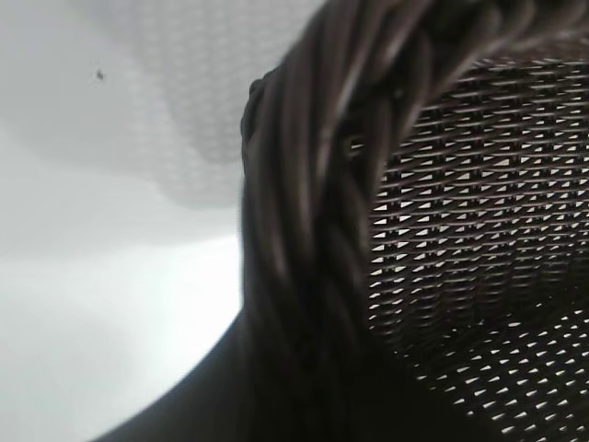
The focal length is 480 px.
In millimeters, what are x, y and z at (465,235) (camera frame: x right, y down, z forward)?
(73, 12, 212)

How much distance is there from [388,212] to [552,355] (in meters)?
0.110

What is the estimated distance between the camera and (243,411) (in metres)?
0.067

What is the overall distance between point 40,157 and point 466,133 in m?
0.187

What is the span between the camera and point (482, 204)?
8.26 inches

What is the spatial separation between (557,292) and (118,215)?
22.4cm

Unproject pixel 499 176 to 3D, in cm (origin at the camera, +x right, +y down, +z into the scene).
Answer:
(8.7, -1.4, 20.8)

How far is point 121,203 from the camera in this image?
0.782 feet

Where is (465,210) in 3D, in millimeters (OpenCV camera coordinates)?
(72, 0, 207)

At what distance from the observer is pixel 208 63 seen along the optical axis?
9.34 inches

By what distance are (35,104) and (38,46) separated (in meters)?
0.025

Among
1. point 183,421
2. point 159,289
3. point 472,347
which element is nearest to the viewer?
point 183,421

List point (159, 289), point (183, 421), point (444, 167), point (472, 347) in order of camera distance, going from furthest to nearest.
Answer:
point (159, 289) → point (472, 347) → point (444, 167) → point (183, 421)

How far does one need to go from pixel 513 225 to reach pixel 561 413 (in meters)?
0.084

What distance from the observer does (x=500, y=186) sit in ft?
0.688

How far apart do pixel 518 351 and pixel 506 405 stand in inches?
1.08

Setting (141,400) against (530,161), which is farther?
(141,400)

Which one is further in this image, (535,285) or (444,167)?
(535,285)

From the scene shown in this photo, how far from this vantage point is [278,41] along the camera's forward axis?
0.250 m

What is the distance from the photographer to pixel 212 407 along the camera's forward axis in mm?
68

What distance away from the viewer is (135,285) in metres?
0.254

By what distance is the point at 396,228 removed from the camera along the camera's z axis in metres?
0.198
